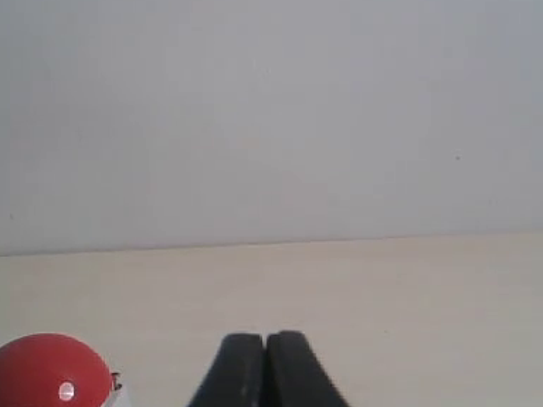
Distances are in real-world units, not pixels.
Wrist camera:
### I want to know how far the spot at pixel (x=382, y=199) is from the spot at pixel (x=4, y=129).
37 cm.

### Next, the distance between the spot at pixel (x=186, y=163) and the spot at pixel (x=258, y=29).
15 cm.

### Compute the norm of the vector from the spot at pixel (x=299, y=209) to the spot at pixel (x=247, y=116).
11 cm.

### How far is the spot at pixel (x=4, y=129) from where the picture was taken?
67 cm.

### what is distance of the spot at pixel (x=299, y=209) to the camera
68 cm.

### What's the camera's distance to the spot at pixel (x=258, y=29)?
61 cm.

